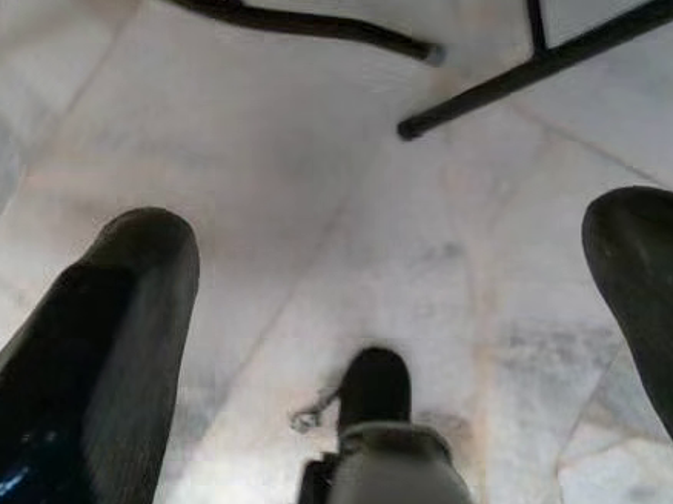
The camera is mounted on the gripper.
Which one is farther, camera-wise: the surface at column 125, row 223 or the pale tiled floor at column 285, row 154?
(A) the surface at column 125, row 223 (B) the pale tiled floor at column 285, row 154
(B) the pale tiled floor at column 285, row 154
Distance of the pale tiled floor at column 285, row 154 relative to the surface at column 460, row 203?
(A) 11.8 centimeters (B) 19.2 centimeters
(B) 19.2 centimeters
The surface at column 460, row 203: more than 160 centimeters from the lens or not?
(A) No (B) Yes
(A) No
Now find how far the surface at column 449, row 128 is from the surface at column 229, row 148.
(A) 23.6 centimeters (B) 15.9 centimeters (C) 10.7 centimeters
(A) 23.6 centimeters
How far into the scene is the surface at column 443, row 364, counting from the camera?
(A) 29.5 centimeters (B) 6.2 centimeters (C) 64.7 centimeters (D) 13.5 centimeters
(C) 64.7 centimeters
Could you work out the distance between the surface at column 177, row 186 and the surface at column 443, row 364?
(A) 51.2 centimeters (B) 33.3 centimeters (C) 21.7 centimeters (D) 14.1 centimeters
(B) 33.3 centimeters
